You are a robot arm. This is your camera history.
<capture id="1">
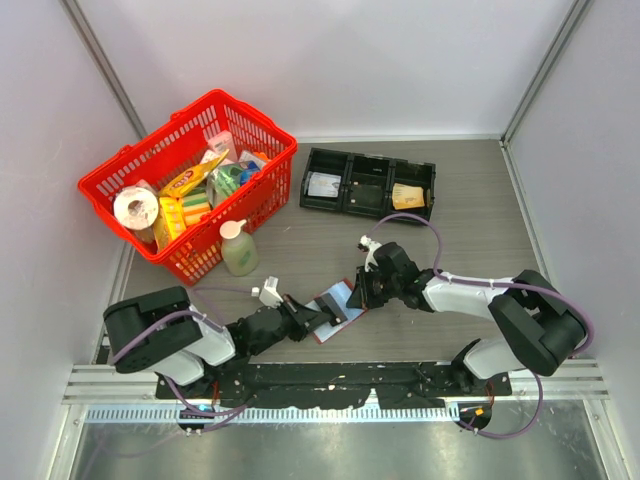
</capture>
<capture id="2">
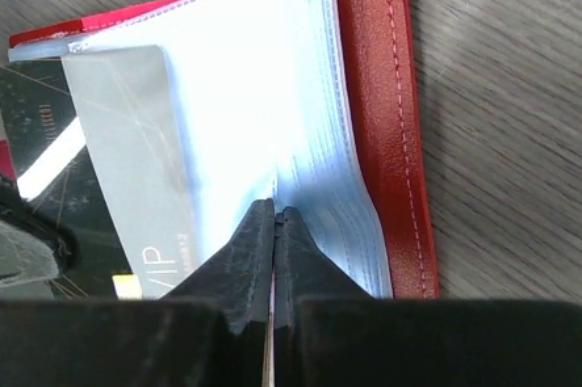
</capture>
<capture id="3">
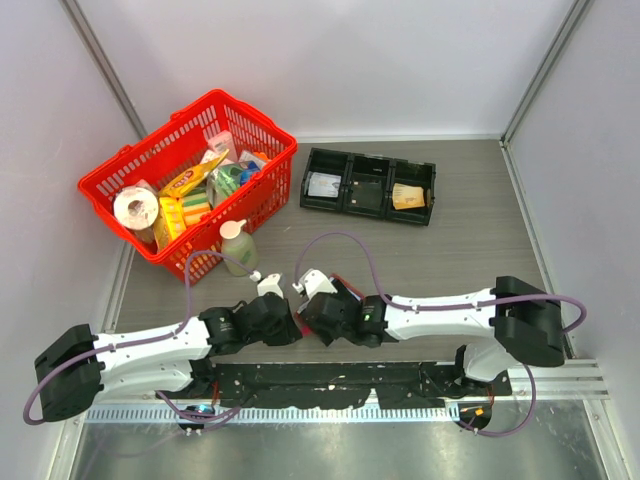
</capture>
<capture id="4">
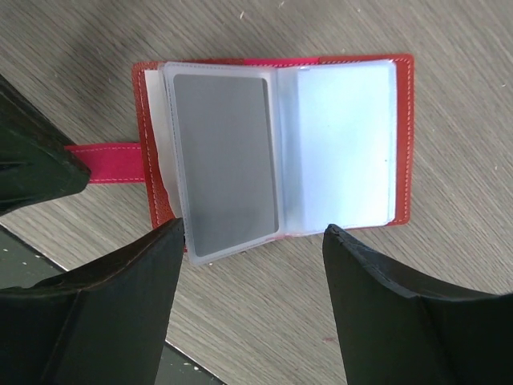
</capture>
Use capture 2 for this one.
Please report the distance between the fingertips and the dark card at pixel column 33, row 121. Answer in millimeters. 74 millimeters
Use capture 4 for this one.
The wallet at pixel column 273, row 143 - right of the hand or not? Yes
